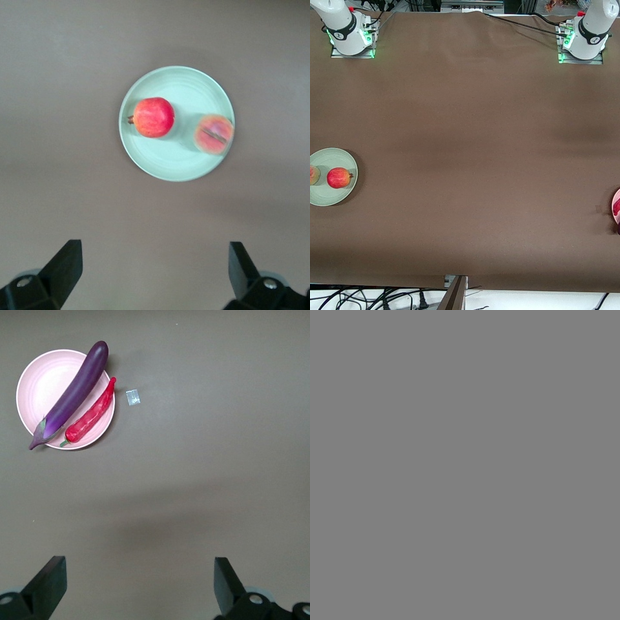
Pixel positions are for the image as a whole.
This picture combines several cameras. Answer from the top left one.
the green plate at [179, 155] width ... 9.2 inches
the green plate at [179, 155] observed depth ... 20.7 inches
